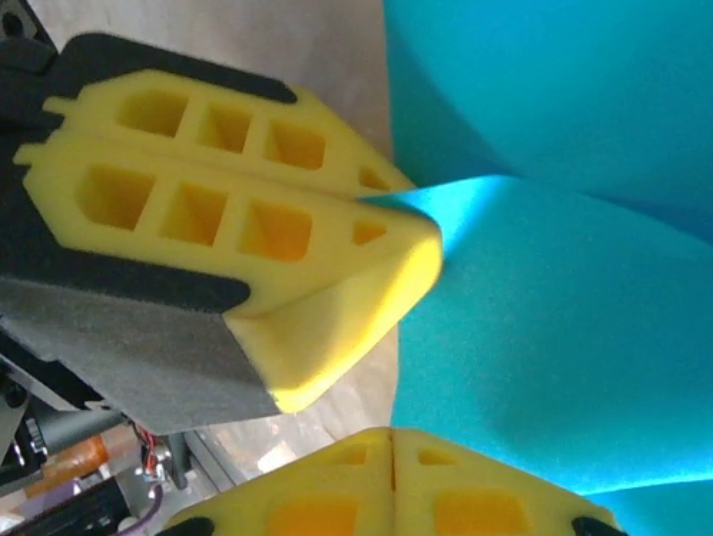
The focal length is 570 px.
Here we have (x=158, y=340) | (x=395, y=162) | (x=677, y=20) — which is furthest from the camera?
(x=395, y=162)

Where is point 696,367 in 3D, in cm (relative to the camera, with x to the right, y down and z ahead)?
(4.4, 1.3, 7.1)

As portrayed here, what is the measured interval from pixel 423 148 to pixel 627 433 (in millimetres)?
58

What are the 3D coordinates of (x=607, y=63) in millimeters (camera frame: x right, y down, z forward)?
(32, -26, 69)

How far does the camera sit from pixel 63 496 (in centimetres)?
77.0

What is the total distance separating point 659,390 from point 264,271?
5.8 cm

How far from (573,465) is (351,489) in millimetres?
43

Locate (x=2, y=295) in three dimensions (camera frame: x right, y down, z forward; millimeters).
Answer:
(-47, 4, 76)

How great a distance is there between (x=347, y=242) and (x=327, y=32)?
50 mm

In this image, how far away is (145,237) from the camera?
81 millimetres

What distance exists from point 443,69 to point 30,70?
0.221 ft

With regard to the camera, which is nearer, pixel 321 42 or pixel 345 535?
pixel 345 535

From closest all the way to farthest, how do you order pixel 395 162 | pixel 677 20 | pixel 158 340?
pixel 677 20 → pixel 158 340 → pixel 395 162

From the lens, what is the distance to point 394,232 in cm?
9.2

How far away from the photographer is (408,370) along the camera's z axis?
0.411 feet

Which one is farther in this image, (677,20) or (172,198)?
(172,198)

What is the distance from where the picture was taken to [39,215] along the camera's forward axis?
0.08m

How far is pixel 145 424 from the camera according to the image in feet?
0.37

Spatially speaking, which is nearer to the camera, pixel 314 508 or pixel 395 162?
pixel 314 508

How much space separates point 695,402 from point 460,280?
0.141ft

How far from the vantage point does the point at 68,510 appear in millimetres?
713

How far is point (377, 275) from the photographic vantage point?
91 mm

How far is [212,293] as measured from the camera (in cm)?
7.9
